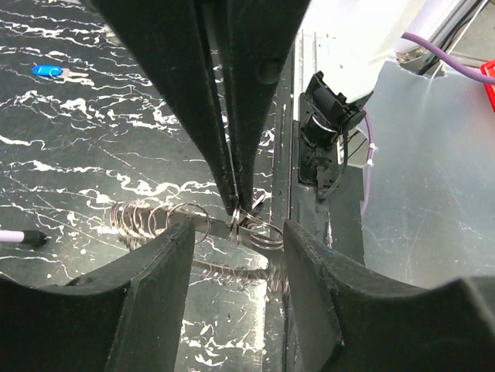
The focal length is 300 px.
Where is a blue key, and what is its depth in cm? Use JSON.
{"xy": [42, 70], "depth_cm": 53.6}
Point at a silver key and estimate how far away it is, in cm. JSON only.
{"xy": [66, 74], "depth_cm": 54.0}
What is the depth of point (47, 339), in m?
0.042
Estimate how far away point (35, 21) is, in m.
0.587
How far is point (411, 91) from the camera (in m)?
0.652
